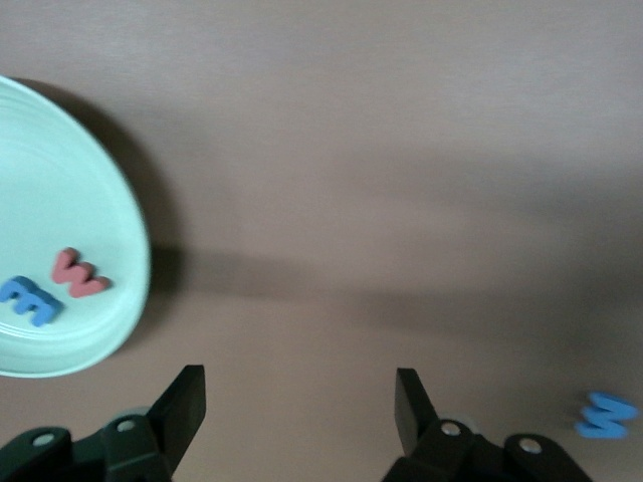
Suppose a fan blew on the blue W-shaped capital from the side that faces the centre of the picture. Which way would it get pushed, right or left? -> right
If a hook dragged the blue W-shaped capital horizontally until it reached the nearer side edge of the picture, would it move left or right? -> right
